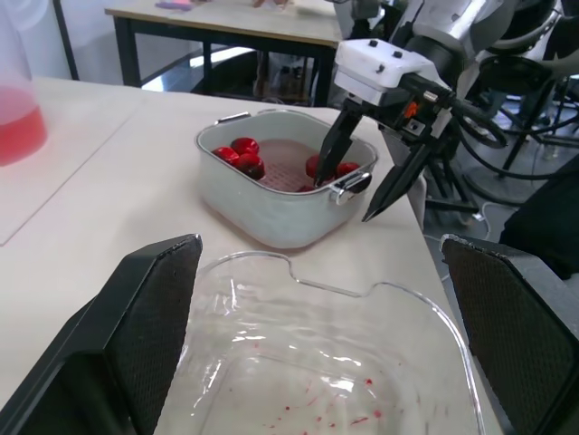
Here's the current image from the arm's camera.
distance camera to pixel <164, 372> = 7 cm
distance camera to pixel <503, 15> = 26 cm
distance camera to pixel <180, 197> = 38 cm
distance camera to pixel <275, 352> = 25 cm
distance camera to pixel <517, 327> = 7 cm
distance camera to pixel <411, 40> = 27 cm
